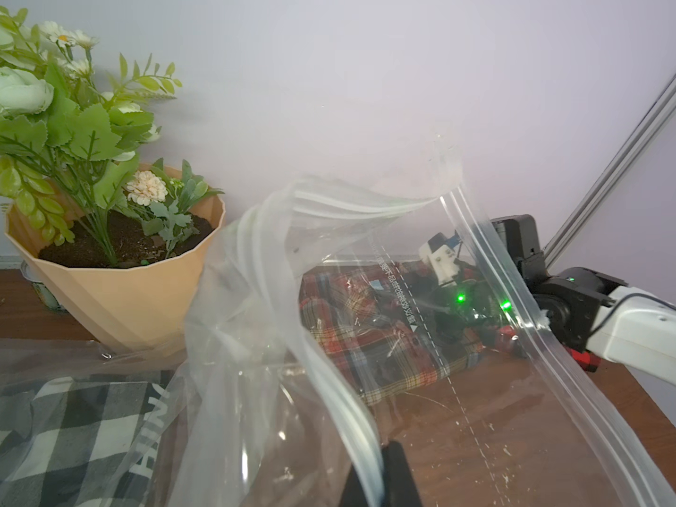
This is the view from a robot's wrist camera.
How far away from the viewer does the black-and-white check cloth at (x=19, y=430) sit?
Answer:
38.3 cm.
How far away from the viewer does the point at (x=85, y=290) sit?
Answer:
34.5 cm.
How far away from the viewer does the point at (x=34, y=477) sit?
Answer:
35.5 cm.
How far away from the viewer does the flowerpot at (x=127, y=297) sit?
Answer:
35.9 cm.
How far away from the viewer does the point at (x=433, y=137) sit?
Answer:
51.5 cm.
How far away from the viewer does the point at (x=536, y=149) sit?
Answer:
56.4 cm.
